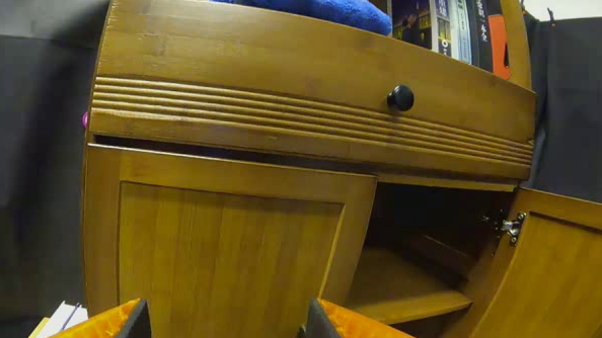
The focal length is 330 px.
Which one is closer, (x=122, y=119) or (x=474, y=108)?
(x=122, y=119)

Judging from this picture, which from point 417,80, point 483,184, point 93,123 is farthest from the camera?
point 483,184

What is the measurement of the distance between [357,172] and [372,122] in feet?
0.181

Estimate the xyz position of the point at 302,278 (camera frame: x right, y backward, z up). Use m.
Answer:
(0.006, -0.315, -0.127)

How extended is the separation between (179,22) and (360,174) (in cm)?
22.6

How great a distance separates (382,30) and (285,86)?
0.147 meters

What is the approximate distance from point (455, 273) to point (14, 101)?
2.741 ft

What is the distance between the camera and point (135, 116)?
0.234m

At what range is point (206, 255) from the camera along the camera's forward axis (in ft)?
0.908

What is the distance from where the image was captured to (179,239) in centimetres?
26.5

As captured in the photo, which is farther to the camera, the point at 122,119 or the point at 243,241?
the point at 243,241

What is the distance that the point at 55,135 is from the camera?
47.1cm

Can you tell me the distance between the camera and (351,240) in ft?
1.050

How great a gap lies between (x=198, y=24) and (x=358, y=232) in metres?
0.268

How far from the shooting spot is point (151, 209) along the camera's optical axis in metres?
0.251

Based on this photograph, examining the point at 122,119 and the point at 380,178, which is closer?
the point at 122,119

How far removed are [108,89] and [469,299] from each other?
573mm

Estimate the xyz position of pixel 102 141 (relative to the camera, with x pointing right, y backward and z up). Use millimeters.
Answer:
(-164, -233, 26)

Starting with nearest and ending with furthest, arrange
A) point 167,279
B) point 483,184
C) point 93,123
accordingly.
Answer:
point 93,123 < point 167,279 < point 483,184

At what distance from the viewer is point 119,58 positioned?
0.224m

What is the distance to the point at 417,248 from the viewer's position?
568mm

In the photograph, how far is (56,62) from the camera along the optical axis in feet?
1.445

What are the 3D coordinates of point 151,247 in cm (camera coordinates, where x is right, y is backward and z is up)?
(-12.9, -25.8, -8.1)
